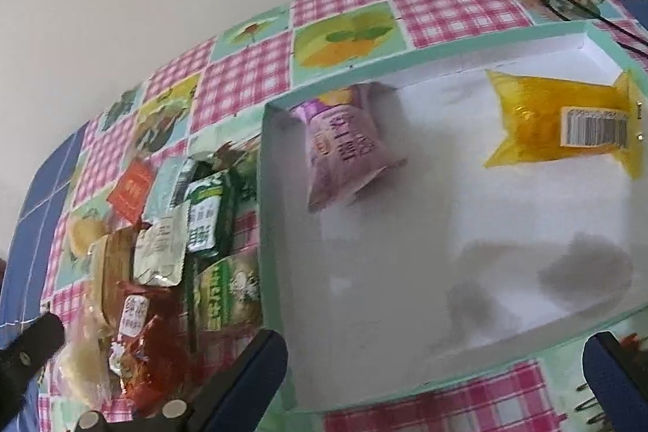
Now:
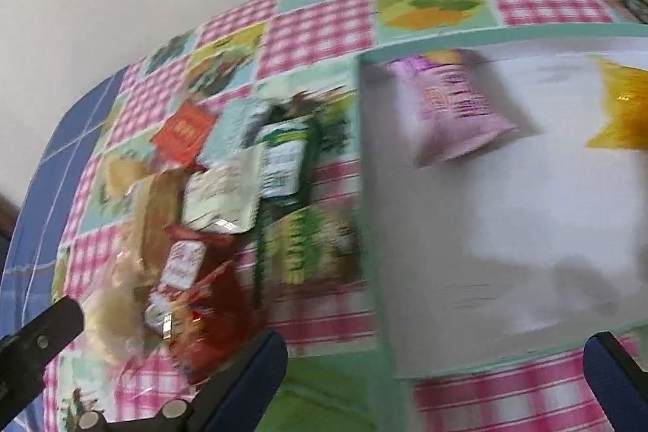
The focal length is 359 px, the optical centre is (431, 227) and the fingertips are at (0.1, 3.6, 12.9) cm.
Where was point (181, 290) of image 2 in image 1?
[130, 340]
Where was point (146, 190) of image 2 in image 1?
[101, 249]
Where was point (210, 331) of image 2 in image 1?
[151, 375]
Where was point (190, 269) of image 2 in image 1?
[139, 320]
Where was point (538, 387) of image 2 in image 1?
[438, 417]
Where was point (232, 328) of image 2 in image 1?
[170, 372]
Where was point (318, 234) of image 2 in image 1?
[231, 284]
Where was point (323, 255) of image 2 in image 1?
[236, 303]
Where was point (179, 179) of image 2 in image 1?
[129, 236]
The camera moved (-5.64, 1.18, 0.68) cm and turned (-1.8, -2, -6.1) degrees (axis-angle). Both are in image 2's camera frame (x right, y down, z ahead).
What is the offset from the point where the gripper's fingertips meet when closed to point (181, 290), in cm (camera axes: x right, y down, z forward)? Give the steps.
Match in image 1: (130, 340)
Lens distortion: too large to triangulate
Estimated depth ≈ 18.3 cm
Right of the camera ≈ -15.7 cm
Down from the camera ≈ 4.0 cm
Offset = (right, down, depth) - fingertips = (-15.7, 4.0, 18.3) - (0.1, 3.6, 12.9) = (-15.8, 0.4, 5.4) cm
Between the fingers? no
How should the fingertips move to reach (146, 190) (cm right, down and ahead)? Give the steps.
Match in image 1: (101, 249)
Lens distortion: too large to triangulate
Estimated depth ≈ 21.6 cm
Right of the camera ≈ -22.5 cm
Down from the camera ≈ -2.9 cm
Offset = (right, down, depth) - fingertips = (-22.5, -2.9, 21.6) - (0.1, 3.6, 12.9) = (-22.6, -6.5, 8.7) cm
Between the fingers? no
